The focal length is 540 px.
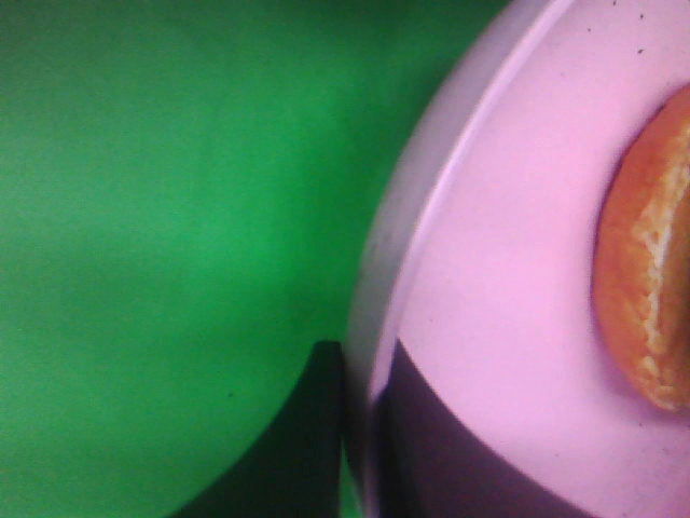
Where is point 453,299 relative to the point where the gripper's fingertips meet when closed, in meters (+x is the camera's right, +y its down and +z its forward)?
(0.025, -0.018, 0.004)

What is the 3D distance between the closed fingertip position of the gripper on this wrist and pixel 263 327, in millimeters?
98

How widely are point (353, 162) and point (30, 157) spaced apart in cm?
11.2

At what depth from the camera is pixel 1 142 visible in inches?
6.46

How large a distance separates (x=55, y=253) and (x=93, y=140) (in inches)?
1.50

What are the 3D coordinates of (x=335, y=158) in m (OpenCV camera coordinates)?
(-0.004, -0.032, 0.214)

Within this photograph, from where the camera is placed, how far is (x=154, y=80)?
180 millimetres

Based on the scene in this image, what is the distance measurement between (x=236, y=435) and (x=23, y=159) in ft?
0.42

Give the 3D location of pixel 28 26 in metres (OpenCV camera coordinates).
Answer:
(-0.094, -0.063, 0.162)

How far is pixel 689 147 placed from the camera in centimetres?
13.4

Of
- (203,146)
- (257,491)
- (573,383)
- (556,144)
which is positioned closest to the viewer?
(257,491)

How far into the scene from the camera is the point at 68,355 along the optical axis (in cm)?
18.3

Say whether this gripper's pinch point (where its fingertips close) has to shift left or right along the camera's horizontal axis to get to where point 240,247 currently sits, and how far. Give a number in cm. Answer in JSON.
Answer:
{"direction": "left", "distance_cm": 4.0}

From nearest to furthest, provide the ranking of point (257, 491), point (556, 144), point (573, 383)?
point (257, 491), point (556, 144), point (573, 383)

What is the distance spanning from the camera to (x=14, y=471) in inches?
7.15

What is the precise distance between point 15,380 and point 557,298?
169 millimetres

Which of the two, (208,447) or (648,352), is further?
(208,447)

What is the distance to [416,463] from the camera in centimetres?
7.2

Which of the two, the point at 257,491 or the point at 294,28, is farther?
the point at 294,28

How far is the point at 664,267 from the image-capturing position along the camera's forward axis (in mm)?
137

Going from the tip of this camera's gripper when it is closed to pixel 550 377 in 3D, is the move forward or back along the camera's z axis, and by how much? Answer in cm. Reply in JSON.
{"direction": "forward", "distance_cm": 2.5}

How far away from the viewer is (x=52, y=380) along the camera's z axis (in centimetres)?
18.2

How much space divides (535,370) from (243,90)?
13.3 cm

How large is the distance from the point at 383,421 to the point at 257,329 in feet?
0.42

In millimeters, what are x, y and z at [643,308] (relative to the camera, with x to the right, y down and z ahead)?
(76, 18, 140)

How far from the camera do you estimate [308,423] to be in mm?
84

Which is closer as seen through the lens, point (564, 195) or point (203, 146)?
point (564, 195)
